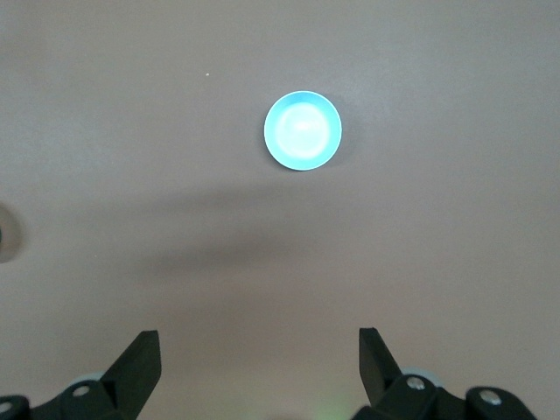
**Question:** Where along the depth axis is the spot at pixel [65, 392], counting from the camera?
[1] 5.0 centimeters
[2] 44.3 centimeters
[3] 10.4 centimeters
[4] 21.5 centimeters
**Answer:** [3]

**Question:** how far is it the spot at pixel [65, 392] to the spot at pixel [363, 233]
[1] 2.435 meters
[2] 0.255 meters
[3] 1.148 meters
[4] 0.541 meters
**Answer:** [4]

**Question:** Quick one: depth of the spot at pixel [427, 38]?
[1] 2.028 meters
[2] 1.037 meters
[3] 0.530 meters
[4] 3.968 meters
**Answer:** [3]

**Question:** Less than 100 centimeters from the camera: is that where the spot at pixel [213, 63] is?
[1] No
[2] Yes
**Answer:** [2]

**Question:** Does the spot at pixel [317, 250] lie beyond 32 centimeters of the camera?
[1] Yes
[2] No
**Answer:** [1]

